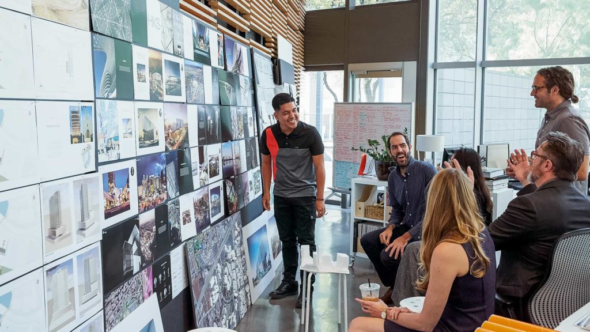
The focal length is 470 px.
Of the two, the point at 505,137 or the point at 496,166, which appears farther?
the point at 505,137

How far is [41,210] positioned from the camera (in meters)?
1.94

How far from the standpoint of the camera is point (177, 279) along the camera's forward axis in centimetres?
322

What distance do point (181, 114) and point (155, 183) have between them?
1.90ft

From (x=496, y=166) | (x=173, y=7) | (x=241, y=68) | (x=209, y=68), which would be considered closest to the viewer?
(x=173, y=7)

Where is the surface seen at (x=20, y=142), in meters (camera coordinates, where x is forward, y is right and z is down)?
(1.81, -1.07, -0.09)

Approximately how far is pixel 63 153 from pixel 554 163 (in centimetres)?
243

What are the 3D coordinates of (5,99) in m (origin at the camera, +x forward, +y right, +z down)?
(1.73, -1.08, -0.25)

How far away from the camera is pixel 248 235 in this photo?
4559 millimetres

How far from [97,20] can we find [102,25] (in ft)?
0.15

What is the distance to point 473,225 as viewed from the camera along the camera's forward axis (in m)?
2.11

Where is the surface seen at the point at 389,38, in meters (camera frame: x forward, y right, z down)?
(8.02, 1.63, -2.19)

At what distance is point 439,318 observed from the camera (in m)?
2.17

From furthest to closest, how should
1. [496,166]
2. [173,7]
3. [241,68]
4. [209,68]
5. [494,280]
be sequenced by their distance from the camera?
[496,166] > [241,68] > [209,68] > [173,7] > [494,280]

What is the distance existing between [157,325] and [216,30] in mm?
2423

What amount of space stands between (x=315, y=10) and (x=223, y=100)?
5100 mm

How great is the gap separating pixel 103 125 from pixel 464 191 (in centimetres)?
179

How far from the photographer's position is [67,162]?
2094mm

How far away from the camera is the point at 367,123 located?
7688 millimetres

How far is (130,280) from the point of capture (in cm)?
264

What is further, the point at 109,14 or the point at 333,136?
the point at 333,136

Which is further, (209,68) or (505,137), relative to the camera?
(505,137)

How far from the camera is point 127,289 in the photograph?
8.57 feet
